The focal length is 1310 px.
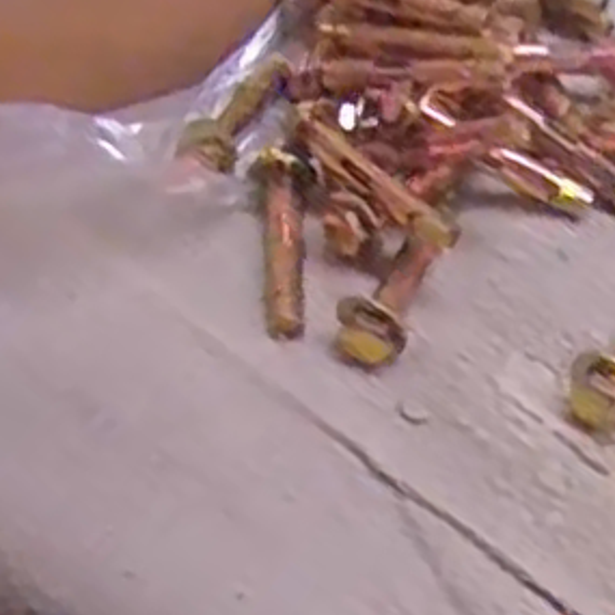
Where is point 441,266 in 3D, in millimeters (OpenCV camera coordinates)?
(38, -11, 371)

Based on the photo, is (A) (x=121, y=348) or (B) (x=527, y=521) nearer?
(B) (x=527, y=521)

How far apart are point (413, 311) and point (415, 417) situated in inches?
1.45

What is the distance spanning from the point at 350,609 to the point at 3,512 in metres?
0.096

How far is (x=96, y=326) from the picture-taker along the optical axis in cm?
35.8

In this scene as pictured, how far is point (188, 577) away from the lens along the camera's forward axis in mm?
309

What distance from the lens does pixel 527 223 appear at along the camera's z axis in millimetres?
379

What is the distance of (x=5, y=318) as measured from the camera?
1.194ft

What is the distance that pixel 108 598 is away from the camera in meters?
0.314

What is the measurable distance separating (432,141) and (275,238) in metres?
0.053

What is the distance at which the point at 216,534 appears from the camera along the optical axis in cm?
31.3

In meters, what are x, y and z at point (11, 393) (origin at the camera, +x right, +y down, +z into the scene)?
(-0.079, 0.023, 0.352)

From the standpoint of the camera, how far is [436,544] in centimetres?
30.9

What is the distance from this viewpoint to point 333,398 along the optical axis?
343 millimetres

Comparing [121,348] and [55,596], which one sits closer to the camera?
[55,596]

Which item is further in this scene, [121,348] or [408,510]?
[121,348]

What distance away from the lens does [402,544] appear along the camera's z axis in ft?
1.013

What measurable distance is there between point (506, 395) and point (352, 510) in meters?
0.052

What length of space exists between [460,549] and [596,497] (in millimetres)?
37

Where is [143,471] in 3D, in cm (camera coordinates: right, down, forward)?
(-4.1, 4.1, 32.7)

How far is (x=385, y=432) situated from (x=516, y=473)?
0.035 meters
